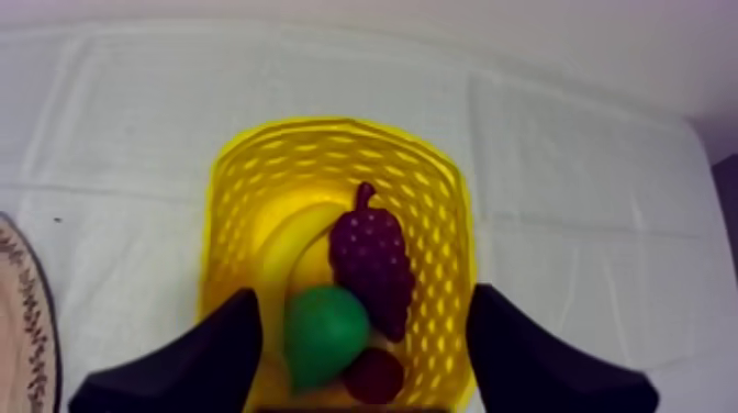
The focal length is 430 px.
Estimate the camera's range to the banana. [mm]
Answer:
348
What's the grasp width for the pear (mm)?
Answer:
64
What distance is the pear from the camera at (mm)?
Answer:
277
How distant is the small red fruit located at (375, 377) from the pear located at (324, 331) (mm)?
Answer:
53
